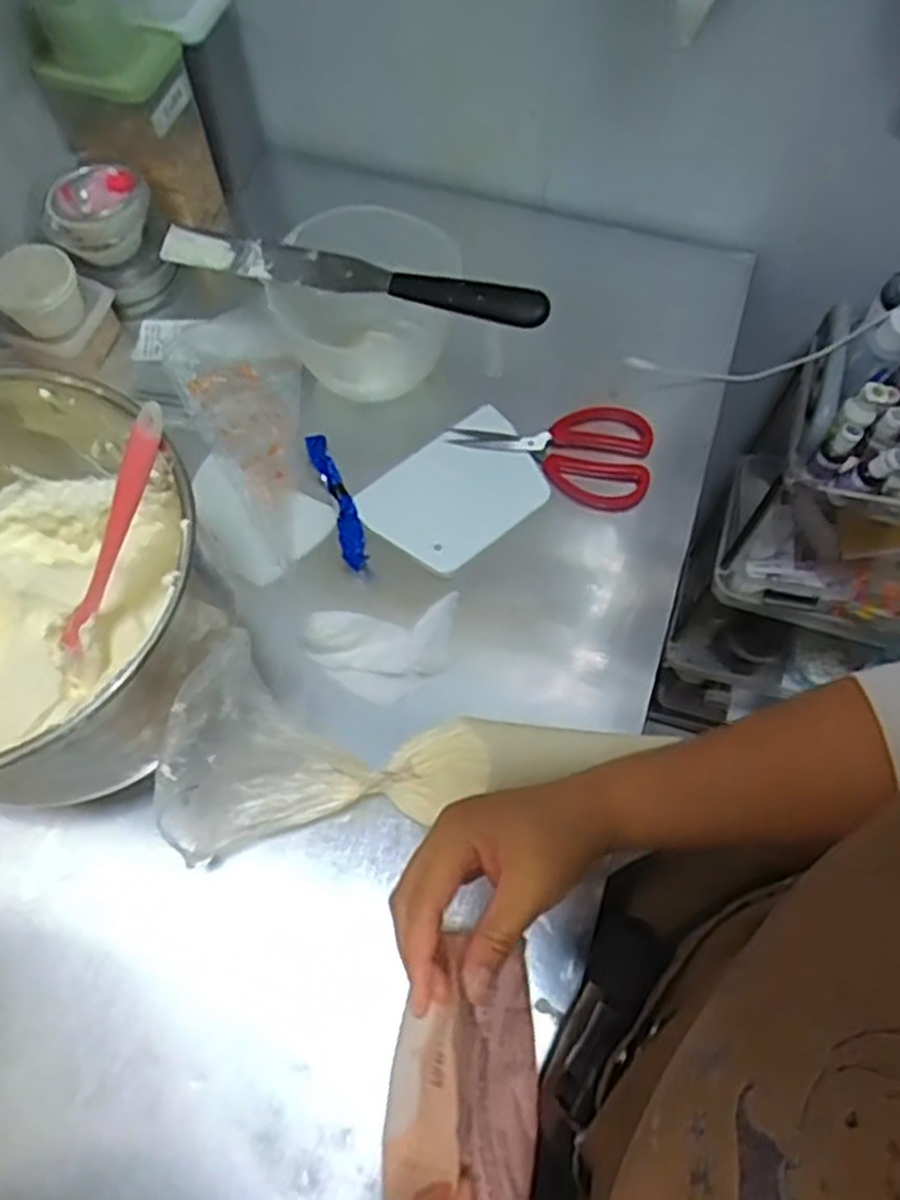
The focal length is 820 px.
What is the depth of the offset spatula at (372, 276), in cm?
62.5
